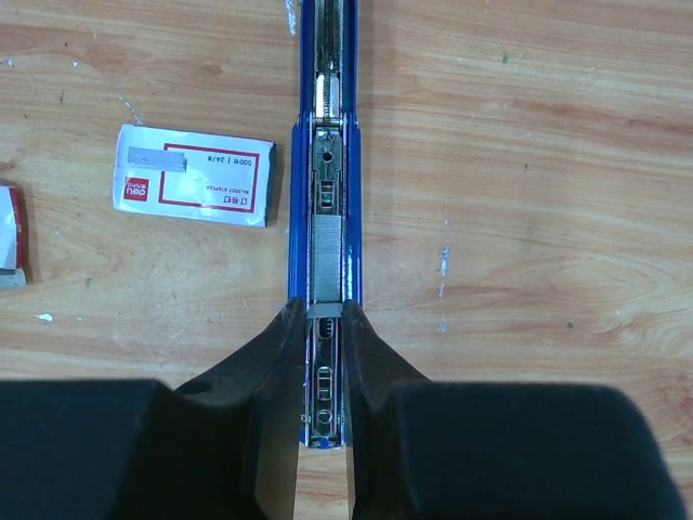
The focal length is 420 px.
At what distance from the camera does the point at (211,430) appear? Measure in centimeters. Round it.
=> ~4 centimeters
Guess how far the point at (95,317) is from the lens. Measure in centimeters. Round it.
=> ~20 centimeters
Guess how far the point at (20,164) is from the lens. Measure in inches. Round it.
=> ~8 inches
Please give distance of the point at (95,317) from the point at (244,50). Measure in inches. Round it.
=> ~6 inches
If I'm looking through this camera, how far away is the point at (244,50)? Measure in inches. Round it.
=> ~8 inches
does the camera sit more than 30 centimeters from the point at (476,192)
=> no
